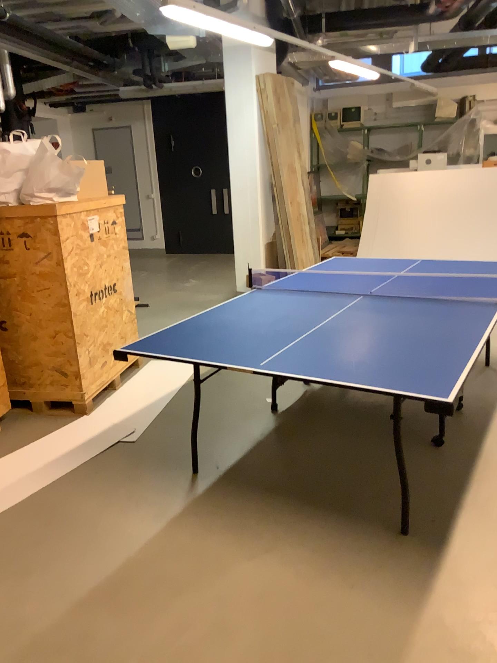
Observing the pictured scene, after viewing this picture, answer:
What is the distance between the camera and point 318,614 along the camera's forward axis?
1.94 metres

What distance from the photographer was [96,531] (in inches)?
96.5

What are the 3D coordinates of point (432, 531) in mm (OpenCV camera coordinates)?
(787, 880, 2336)

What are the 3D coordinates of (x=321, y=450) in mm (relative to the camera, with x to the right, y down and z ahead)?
(408, 701, 3041)

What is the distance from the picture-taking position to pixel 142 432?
11.1ft

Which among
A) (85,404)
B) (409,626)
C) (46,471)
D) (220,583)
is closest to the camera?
(409,626)

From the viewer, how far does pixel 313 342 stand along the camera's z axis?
8.12 ft

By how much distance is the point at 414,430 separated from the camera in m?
3.19

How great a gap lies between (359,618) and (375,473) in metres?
0.94

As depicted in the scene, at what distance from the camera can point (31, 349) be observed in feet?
11.9

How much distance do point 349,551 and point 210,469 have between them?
3.04ft

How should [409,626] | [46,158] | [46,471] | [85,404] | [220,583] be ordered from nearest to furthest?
[409,626] → [220,583] → [46,471] → [46,158] → [85,404]

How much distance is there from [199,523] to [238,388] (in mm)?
1570

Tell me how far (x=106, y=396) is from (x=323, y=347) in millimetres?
2152

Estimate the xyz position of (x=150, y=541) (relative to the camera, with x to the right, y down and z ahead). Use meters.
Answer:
(-0.42, 0.93, 2.36)

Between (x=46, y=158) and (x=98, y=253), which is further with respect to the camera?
(x=98, y=253)

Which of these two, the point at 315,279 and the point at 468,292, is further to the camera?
the point at 315,279

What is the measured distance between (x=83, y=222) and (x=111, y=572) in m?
2.25

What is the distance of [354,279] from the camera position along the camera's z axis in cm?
351

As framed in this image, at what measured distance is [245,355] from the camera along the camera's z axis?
2.33 m

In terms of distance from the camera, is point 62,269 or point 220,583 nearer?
point 220,583

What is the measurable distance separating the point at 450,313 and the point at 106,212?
2.41 m

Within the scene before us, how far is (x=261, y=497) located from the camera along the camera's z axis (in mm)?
2641
